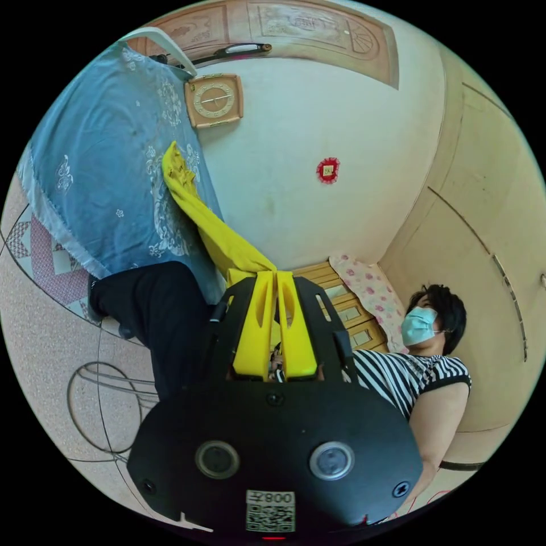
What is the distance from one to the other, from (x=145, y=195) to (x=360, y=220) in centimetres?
316.3

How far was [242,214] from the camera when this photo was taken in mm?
2090

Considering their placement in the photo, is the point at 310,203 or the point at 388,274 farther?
the point at 388,274

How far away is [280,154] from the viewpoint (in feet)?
4.98

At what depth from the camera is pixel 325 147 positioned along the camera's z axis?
149.9 cm

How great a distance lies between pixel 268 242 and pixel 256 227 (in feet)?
1.31

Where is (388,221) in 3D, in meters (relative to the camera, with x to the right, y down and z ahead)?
(2.454, -1.193, 2.780)

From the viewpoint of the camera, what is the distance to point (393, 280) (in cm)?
309.7

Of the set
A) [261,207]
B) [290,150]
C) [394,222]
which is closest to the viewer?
[290,150]

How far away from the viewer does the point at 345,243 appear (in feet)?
10.27

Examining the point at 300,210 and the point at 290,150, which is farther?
the point at 300,210

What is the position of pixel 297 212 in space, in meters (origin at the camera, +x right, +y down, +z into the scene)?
(0.345, -0.982, 2.289)

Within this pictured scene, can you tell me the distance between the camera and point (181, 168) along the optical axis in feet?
2.37

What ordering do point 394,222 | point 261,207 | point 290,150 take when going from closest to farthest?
point 290,150 < point 261,207 < point 394,222

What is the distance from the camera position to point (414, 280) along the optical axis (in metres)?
2.52

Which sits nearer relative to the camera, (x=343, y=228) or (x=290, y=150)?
(x=290, y=150)

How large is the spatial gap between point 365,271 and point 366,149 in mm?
2525

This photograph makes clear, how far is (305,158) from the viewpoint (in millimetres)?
1603

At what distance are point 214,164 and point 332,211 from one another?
189.2 cm

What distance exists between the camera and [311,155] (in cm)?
157.8

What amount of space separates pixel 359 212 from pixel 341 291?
160.7 cm

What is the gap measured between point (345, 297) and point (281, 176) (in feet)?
8.31

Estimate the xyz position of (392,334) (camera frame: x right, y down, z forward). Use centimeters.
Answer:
(212.5, 103.3, 228.5)
